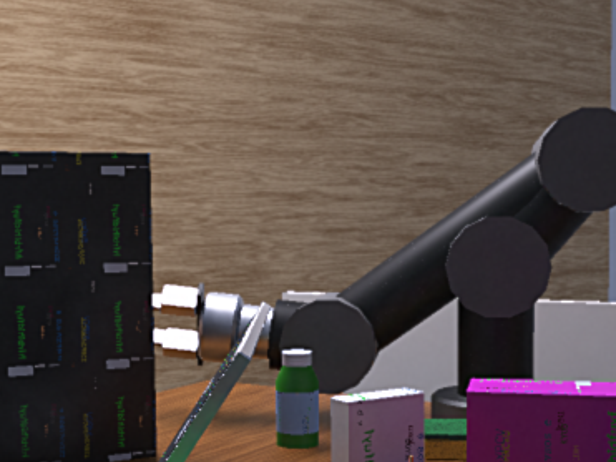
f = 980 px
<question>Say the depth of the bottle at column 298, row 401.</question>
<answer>Approximately 38.5 inches.</answer>
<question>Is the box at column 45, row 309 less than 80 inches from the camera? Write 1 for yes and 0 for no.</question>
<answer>1</answer>
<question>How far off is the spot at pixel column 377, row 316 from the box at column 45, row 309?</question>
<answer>Approximately 14.7 inches.</answer>
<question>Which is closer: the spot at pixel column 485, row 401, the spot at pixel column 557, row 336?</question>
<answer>The spot at pixel column 485, row 401.</answer>
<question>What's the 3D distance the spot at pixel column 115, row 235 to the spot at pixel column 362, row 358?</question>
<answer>Approximately 12.5 inches.</answer>
